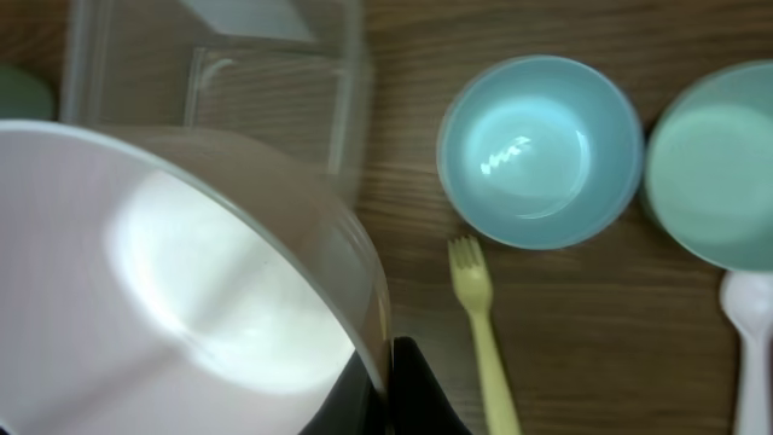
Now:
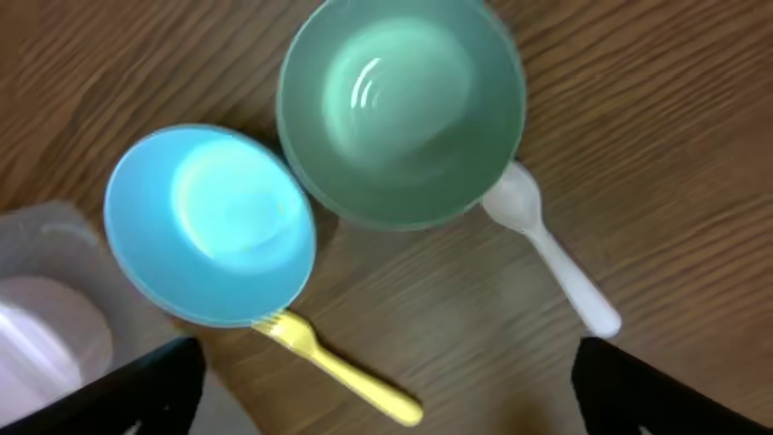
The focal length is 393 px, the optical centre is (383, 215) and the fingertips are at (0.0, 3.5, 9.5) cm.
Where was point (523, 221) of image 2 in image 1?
[749, 325]
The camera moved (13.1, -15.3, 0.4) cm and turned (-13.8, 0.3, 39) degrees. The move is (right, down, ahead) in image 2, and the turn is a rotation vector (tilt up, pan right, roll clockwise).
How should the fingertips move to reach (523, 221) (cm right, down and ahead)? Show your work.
In image 1: (749, 325)
Lens distortion: small
Without the rotation = (749, 325) rotated by (13.8, -0.3, -39) degrees = (715, -25)
Disparity in y = -25 - 221 = -246 px
Pixels from centre = -25 - 215 = -240 px
Depth = (focal length * move down - pixels from centre * move ahead) / disparity = (393 * (-15.3) - (-240) * 0.4) / (-246) = (-6012.9 - (-96)) / (-246) = -5916.9 / (-246) = 24.1 cm
Right of the camera = (x - centre x) * depth / focal length = (523 - 383) * 24.1 / 393 = 8.6 cm
Down from the camera = (y - centre y) * depth / focal length = (221 - 215) * 24.1 / 393 = 0.4 cm
From the fingertips = (right, down, depth) - fingertips = (8.6, 0.4, 24.1) - (0.0, 3.5, 9.5) = (8.6, -3.1, 14.6) cm
Between the fingers? no
